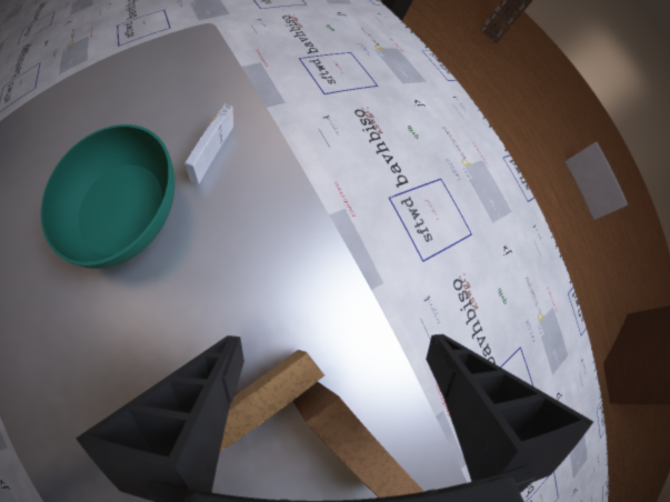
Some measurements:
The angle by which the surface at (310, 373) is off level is 0°.
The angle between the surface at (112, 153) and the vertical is 32°.
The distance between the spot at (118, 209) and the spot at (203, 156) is 7.7 centimetres.
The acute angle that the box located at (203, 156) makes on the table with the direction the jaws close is 71°.
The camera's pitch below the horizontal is 68°.
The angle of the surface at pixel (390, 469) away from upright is 90°.
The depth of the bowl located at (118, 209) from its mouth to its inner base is 3.3 centimetres.
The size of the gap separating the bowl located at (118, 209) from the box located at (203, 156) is 0.9 centimetres.
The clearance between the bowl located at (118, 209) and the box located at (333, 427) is 13.8 centimetres.
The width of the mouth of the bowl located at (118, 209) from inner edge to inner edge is 10.1 centimetres.
